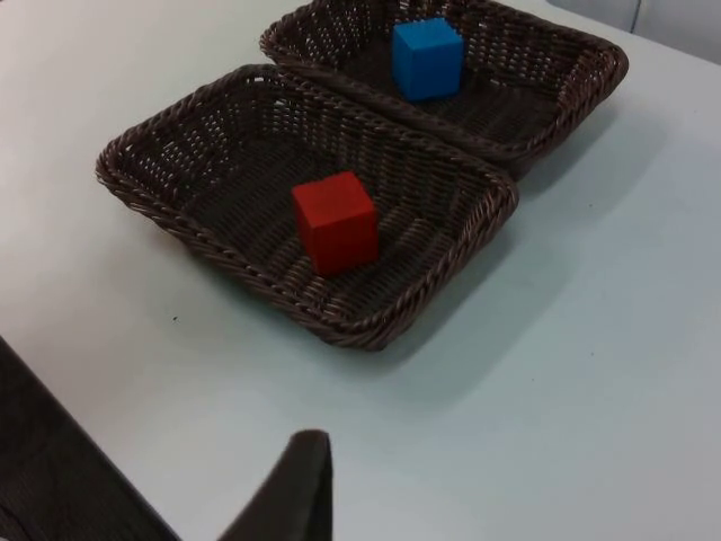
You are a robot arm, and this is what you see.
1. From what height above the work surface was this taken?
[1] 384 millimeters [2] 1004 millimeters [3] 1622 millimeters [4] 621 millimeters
[1] 384 millimeters
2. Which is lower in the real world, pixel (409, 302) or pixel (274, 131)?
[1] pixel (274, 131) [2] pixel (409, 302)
[1] pixel (274, 131)
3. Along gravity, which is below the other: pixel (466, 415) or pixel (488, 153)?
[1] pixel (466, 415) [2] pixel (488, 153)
[1] pixel (466, 415)
